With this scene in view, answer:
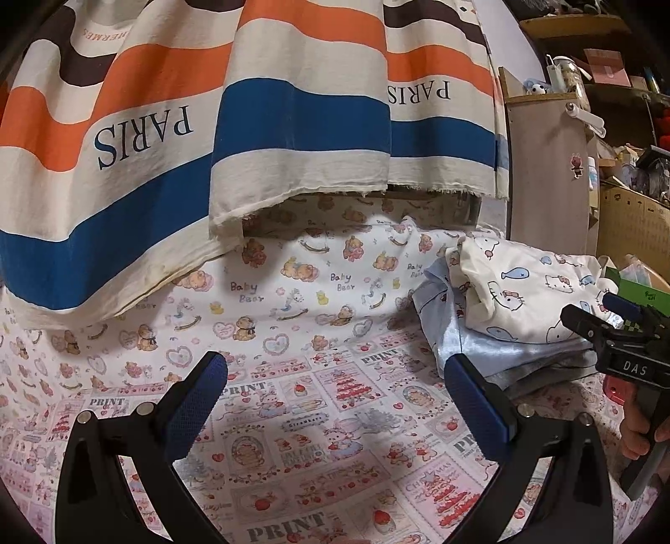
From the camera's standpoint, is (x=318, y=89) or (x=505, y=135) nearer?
(x=318, y=89)

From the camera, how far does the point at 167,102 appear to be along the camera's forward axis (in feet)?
0.56

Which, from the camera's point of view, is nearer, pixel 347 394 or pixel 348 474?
pixel 348 474

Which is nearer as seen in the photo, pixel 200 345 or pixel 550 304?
pixel 550 304

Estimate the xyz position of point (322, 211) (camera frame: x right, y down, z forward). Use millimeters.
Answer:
(-19, -112, 420)

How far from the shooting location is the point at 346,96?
22.2 cm

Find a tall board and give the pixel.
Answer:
[545,176]

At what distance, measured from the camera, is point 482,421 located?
0.07 m

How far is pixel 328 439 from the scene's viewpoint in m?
0.19

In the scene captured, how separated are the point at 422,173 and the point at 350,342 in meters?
0.28

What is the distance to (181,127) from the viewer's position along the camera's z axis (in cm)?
20.1

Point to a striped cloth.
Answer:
[210, 138]

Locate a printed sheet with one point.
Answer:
(318,419)

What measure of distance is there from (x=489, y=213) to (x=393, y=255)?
1.198 feet

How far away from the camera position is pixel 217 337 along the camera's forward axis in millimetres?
290

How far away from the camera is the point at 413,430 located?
0.20 metres

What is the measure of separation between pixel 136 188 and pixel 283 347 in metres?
0.26

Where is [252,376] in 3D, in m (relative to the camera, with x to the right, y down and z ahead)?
(-0.094, 0.113, 0.272)

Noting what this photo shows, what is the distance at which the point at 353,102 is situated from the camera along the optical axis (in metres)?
0.23

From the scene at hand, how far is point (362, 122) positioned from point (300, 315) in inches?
9.50
